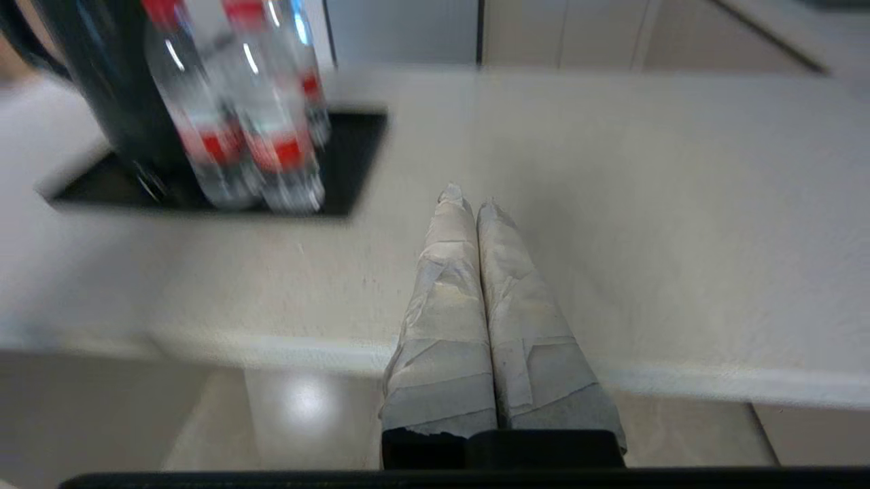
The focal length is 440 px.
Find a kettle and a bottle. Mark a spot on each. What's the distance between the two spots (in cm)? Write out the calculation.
Kettle: pixel (95, 28), depth ≈ 41.3 cm
Bottle: pixel (200, 113), depth ≈ 41.2 cm
Difference in the image plane ≈ 13.2 cm
Depth difference = 41.3 − 41.2 = 0.1 cm
Straight-line distance = √(difference in the image plane² + depth difference²) = √(13.2² + 0.1²) = 13.2 cm
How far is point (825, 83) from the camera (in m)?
0.668
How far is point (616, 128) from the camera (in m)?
0.587
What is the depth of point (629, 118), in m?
0.607
